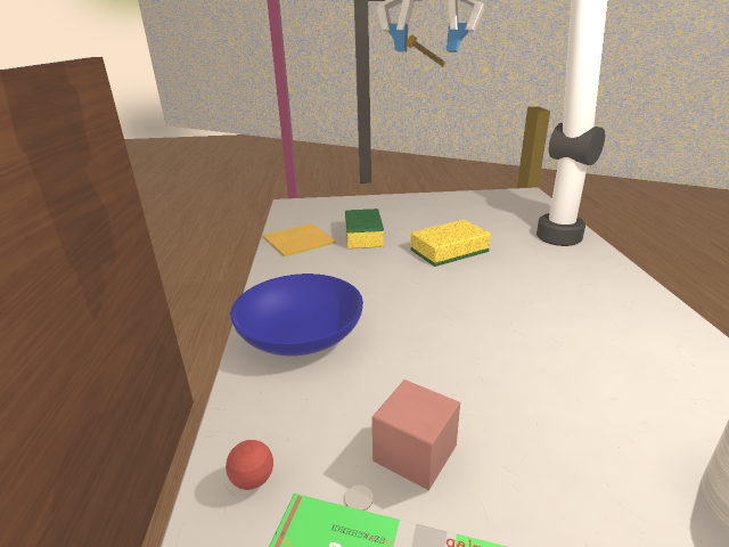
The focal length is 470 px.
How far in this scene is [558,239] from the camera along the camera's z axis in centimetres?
80.7

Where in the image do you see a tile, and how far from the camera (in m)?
[299, 239], 0.854 m

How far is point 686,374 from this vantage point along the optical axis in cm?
51.6

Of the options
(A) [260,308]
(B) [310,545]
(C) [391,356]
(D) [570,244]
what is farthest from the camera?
(D) [570,244]

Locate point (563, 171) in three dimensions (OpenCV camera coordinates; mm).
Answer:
(329, -169, 774)

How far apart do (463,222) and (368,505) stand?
0.55 meters

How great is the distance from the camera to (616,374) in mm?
519

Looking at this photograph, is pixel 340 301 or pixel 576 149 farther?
pixel 576 149

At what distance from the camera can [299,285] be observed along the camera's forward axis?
2.141 feet

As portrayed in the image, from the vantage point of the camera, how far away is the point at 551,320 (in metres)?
0.61

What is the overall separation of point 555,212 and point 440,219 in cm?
22.0

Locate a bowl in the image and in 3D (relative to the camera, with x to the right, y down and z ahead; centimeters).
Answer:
[297, 313], at (-9.1, 5.5, 63.5)

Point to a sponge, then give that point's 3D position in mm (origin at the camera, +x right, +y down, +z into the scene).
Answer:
[363, 228], at (-1, -78, 811)

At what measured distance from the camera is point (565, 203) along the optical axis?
0.79 meters

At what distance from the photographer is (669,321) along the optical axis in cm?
60.5

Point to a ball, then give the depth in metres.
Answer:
[250, 464], 0.383 metres

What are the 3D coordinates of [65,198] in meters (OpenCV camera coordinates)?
(-0.495, -0.123, 0.773)

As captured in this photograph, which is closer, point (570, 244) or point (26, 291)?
point (26, 291)

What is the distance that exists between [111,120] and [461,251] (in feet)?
2.45

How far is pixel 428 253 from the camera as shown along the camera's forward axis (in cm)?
76.1

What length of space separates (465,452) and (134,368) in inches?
31.83
